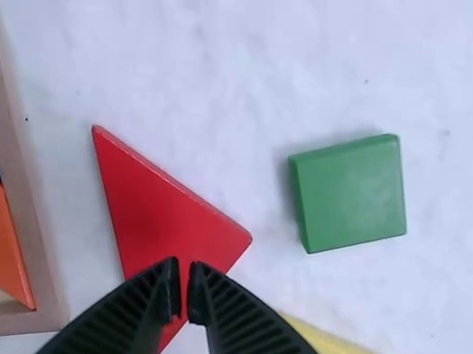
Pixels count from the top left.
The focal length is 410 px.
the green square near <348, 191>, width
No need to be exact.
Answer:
0.04 m
